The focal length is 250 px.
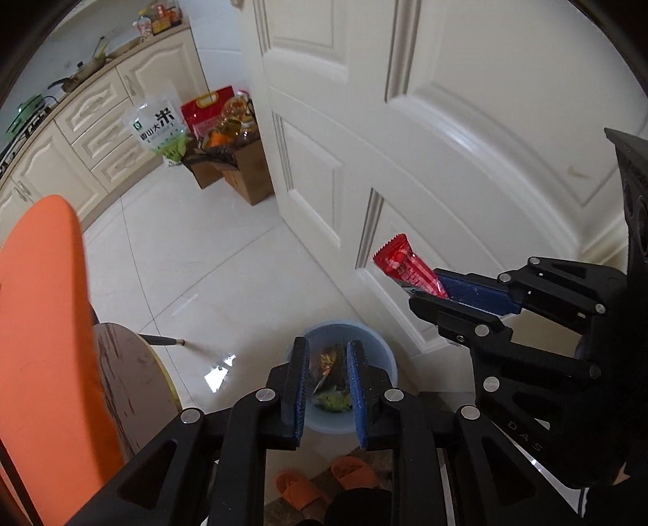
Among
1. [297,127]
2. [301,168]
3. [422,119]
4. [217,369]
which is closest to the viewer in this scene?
[422,119]

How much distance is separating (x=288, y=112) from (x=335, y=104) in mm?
140

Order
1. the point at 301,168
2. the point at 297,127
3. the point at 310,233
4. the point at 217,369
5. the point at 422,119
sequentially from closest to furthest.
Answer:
the point at 422,119 → the point at 297,127 → the point at 301,168 → the point at 310,233 → the point at 217,369

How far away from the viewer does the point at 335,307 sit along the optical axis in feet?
2.755

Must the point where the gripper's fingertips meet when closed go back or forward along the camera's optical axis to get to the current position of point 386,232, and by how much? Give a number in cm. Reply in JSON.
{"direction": "forward", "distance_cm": 17.6}

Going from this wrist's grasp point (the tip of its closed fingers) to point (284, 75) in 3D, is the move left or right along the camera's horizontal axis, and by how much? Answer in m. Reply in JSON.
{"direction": "left", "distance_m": 0.054}

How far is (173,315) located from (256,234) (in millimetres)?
459

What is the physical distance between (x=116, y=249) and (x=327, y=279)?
43.05 inches

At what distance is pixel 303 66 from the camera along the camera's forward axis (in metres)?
0.231

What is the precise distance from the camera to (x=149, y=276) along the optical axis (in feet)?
3.091

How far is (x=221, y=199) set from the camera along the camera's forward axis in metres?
1.081

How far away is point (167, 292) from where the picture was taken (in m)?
0.908

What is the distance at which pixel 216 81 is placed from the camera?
93.2cm

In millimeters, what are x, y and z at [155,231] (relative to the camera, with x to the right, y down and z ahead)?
(-799, -229, 1037)

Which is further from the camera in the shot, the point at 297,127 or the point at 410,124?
the point at 297,127

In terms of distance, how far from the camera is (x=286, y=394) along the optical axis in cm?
7.8

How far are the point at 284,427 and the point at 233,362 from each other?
813 millimetres

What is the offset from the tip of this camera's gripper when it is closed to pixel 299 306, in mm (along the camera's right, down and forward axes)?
(-80, 56, 734)

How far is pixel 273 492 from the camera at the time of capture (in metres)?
0.612

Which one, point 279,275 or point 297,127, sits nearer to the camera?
point 297,127

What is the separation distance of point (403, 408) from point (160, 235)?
1.257 meters

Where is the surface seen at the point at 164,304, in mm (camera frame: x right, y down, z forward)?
(-629, 97, 889)

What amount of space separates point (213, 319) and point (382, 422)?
35.07 inches

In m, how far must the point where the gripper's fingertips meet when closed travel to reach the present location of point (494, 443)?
0.095

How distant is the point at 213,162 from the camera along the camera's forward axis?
849 mm

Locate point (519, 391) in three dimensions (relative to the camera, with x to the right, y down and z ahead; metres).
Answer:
(0.062, 0.035, 0.058)

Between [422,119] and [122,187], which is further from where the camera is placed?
[122,187]
